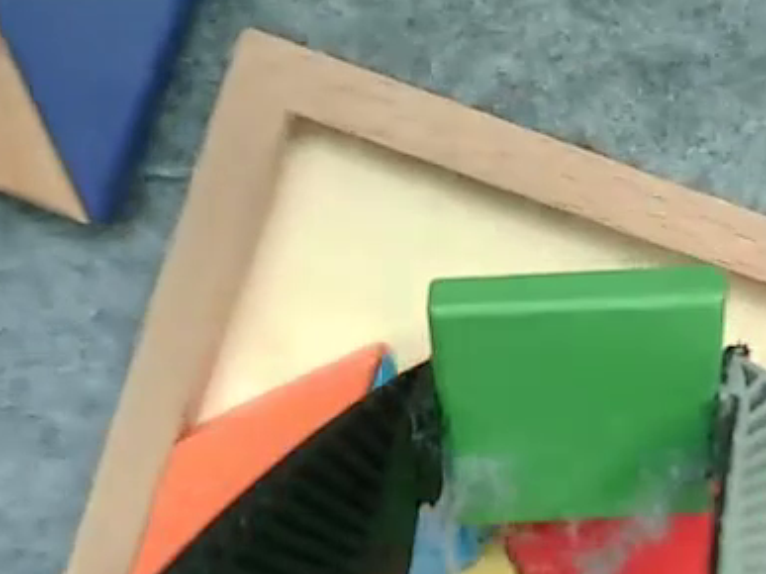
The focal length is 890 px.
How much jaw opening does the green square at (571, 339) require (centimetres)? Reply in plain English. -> A grasp on the green square at (571, 339) requires a jaw opening of about 3.6 cm.
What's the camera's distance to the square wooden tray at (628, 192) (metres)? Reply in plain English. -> Measured from the camera, the square wooden tray at (628, 192) is 0.132 m away.
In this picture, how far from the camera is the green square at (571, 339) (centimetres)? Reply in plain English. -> From the viewpoint of this photo, the green square at (571, 339) is 11.2 cm away.
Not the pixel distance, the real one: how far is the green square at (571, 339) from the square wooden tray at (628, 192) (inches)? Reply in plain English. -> The distance separating the green square at (571, 339) and the square wooden tray at (628, 192) is roughly 1.2 in.
